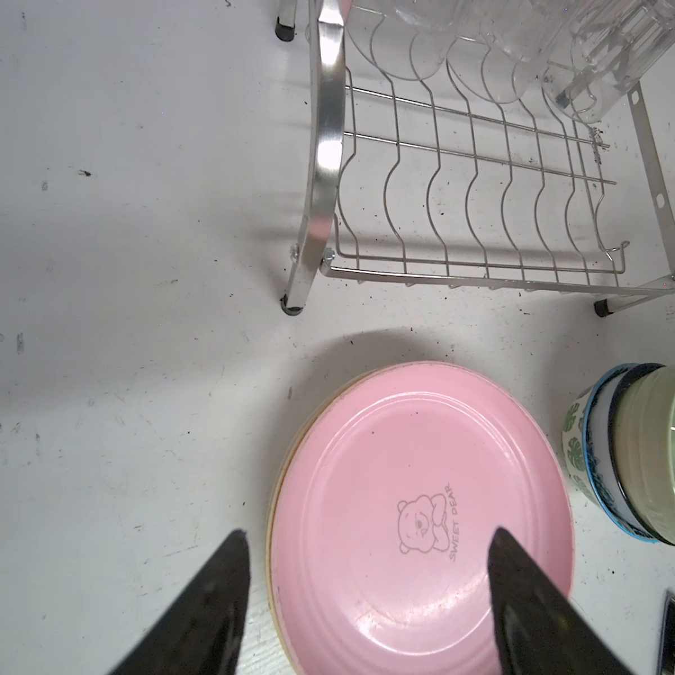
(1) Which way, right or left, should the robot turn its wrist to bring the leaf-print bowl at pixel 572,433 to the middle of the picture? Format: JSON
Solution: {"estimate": "right"}
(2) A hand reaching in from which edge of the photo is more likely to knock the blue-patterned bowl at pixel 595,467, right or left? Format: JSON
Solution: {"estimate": "right"}
